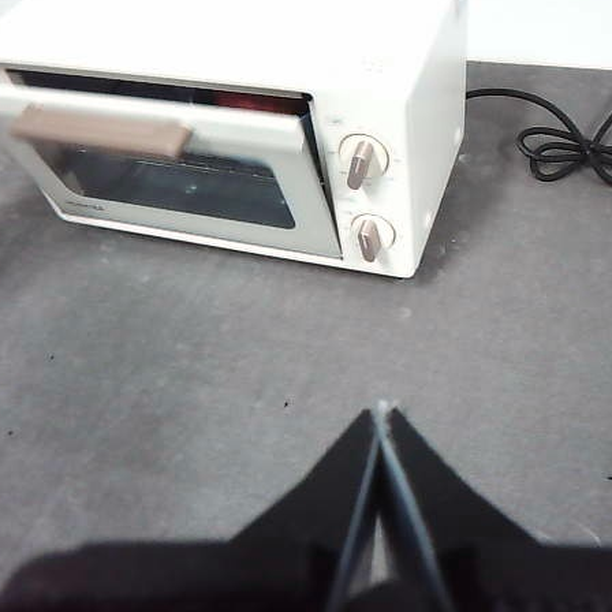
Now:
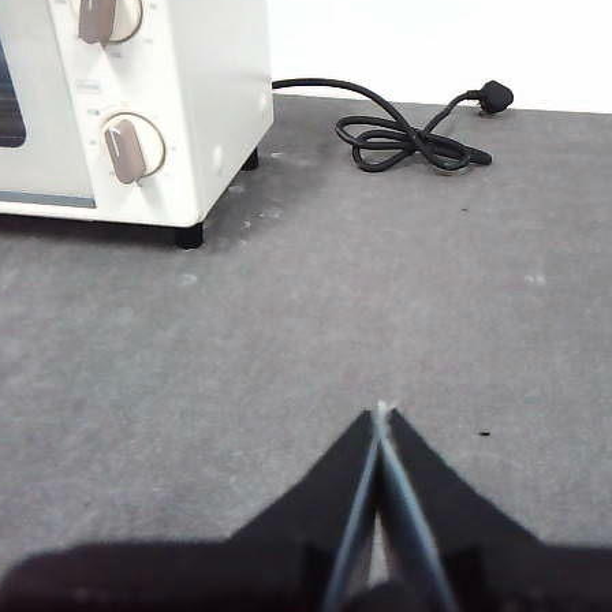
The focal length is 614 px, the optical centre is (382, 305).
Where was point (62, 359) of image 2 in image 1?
[335, 385]
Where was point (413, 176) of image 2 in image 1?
[583, 188]
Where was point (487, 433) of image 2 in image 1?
out of view
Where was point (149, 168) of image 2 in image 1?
[383, 246]
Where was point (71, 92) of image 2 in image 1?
[334, 201]
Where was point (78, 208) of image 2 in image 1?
[332, 259]
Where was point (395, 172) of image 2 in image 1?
[567, 182]
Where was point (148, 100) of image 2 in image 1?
[386, 209]
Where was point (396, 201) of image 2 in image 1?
[565, 223]
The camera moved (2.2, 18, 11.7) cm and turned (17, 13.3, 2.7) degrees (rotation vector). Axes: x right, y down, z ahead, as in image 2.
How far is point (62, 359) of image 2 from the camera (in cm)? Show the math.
Same point in image 1: (335, 385)
Lens distortion: small
Corrected for the turn = (335, 385) rotated by (-17, -13.3, -2.7) degrees = (183, 600)
Shift in y = 600 − 359 = 241 px
Pixels from centre = 600 − 305 = 295 px
Depth = (focal length × move down − pixels from centre × move ahead) / shift = (614 × 18 − 295 × 11.7) / 241 = (11052 − 3451.5) / 241 = 7600.5 / 241 = 31.5 cm
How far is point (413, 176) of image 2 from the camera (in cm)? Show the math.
Same point in image 1: (583, 188)
Lens distortion: small
Corrected for the turn = (583, 188) rotated by (-17, -13.3, -2.7) degrees = (430, 368)
Shift in y = 368 − 176 = 192 px
Pixels from centre = 368 − 305 = 63 px
Depth = (focal length × move down − pixels from centre × move ahead) / shift = (614 × 18 − 63 × 11.7) / 192 = (11052 − 737.1) / 192 = 10314.9 / 192 = 53.7 cm
